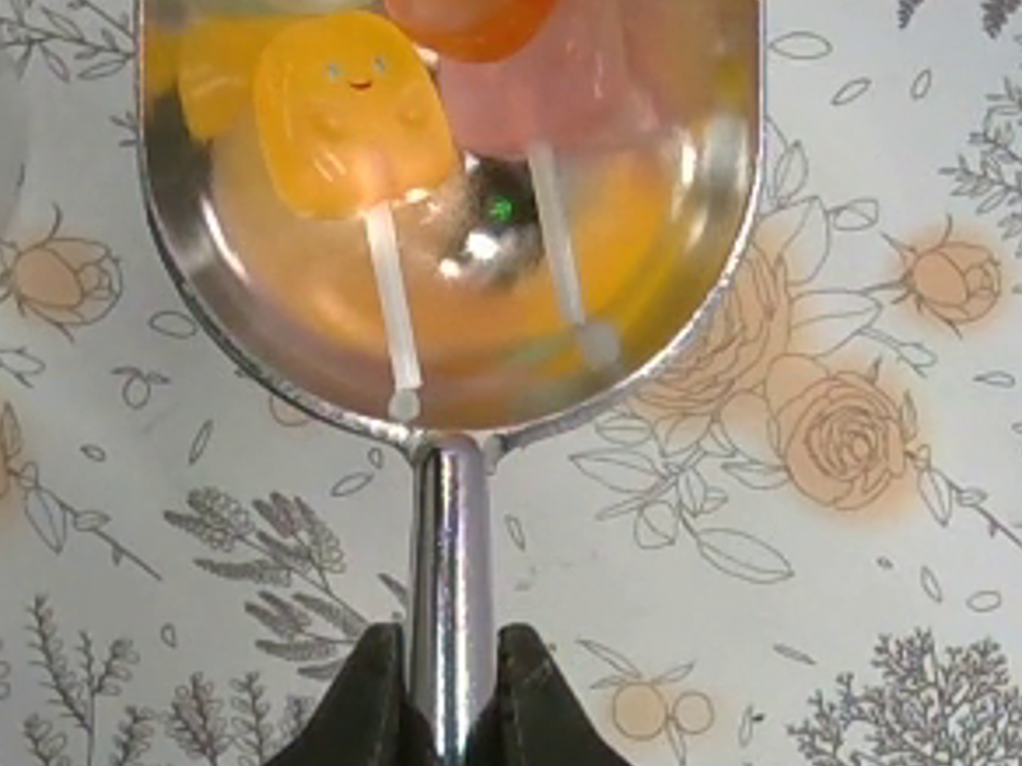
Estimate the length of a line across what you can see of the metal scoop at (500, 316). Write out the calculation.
Real size: about 4.5 cm
Edge pixels: (201, 316), (698, 316)
Apparent size = 698 - 201 = 497 px
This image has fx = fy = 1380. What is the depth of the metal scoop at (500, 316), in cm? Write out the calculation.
Distance = focal length * real size / apparent size = 1380 * 4.5 / 497 = 12.5 cm
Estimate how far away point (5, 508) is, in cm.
24.7
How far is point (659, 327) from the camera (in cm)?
12.6
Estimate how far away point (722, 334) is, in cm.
26.7
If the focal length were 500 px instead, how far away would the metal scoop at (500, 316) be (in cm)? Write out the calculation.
Distance = focal length * real size / apparent size = 500 * 4.5 / 497 = 4.5 cm
